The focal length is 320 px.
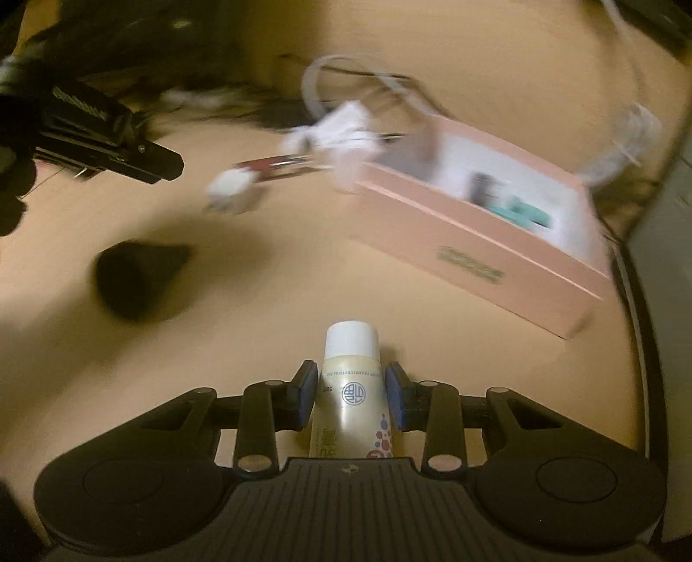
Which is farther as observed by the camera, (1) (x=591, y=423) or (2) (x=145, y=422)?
(1) (x=591, y=423)

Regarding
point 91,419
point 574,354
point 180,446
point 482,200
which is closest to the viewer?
point 180,446

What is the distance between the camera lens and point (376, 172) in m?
0.221

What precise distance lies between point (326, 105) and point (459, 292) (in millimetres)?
337

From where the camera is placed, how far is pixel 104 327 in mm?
176

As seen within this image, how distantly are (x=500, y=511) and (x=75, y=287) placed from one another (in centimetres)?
29.6

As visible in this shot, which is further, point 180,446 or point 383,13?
point 383,13

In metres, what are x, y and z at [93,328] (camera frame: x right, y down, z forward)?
(-0.182, 0.028, 0.173)

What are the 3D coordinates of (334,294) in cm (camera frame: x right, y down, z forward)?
(-1.2, 0.4, 22.3)

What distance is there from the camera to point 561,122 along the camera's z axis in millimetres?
311

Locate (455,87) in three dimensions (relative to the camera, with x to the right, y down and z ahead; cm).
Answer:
(13.8, -26.9, 35.3)

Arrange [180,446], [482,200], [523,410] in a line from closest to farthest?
[180,446], [523,410], [482,200]

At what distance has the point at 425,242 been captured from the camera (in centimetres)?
23.6

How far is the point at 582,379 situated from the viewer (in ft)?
0.644

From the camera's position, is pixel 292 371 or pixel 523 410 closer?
pixel 523 410

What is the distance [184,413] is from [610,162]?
45.1 cm

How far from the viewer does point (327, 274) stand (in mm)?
235

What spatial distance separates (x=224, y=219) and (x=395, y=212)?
0.146 m

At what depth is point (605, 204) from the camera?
1.067ft

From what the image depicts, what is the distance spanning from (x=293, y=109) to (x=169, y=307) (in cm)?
33.6

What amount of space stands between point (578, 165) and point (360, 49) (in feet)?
1.128

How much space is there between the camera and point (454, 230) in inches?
8.55

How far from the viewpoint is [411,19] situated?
12.21 inches
